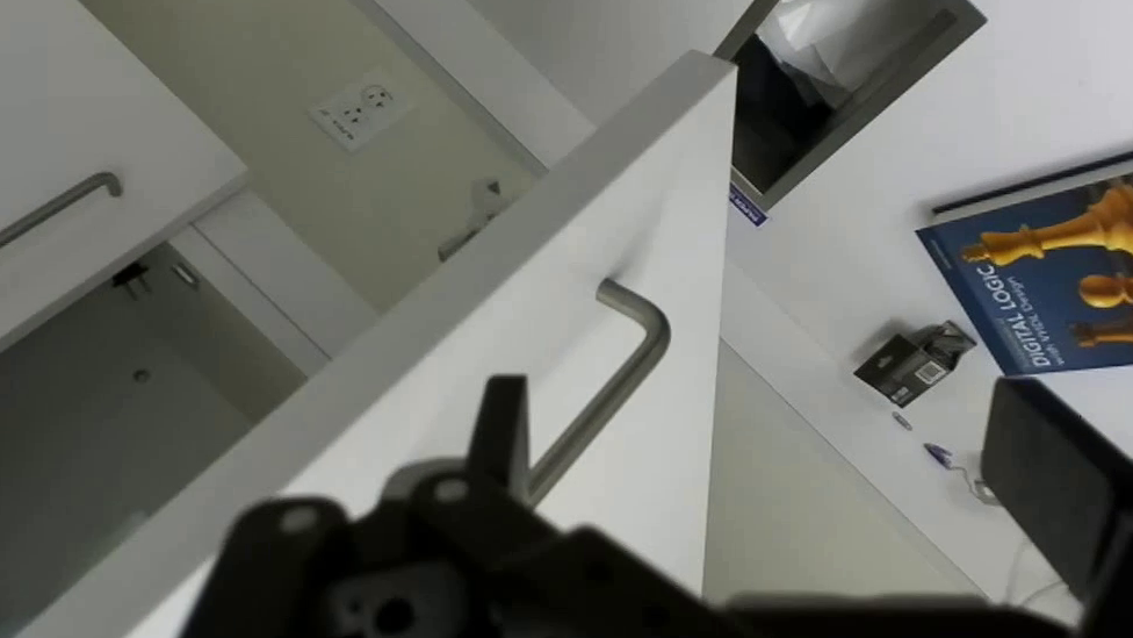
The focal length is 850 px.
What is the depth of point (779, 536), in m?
1.027
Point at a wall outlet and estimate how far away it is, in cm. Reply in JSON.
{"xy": [367, 105], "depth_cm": 104.7}
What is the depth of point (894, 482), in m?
1.086
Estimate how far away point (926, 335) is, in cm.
96.6
